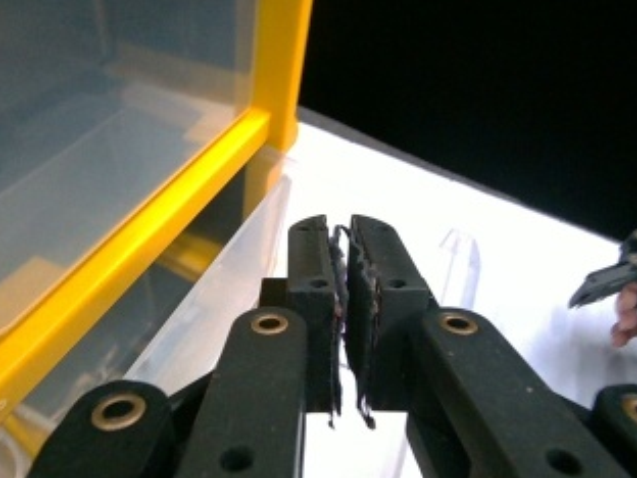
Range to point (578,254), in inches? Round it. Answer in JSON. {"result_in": 19}
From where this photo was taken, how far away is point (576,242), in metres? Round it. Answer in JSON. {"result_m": 0.49}
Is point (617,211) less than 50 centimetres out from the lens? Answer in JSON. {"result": false}
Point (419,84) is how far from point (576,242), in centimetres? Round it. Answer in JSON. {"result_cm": 47}
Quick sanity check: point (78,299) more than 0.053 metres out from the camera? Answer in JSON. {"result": true}
